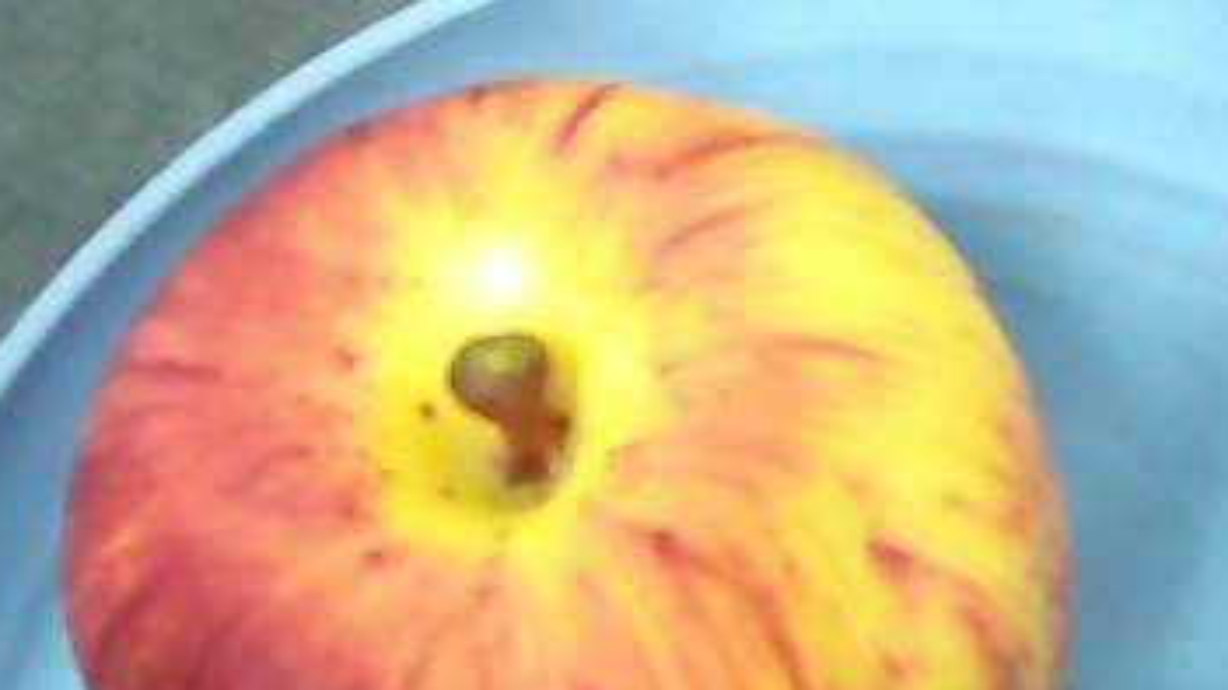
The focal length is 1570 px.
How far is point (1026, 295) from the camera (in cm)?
16.5
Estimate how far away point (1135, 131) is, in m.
0.16
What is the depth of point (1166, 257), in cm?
16.3
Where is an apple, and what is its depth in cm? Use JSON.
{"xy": [565, 530], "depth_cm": 9.6}
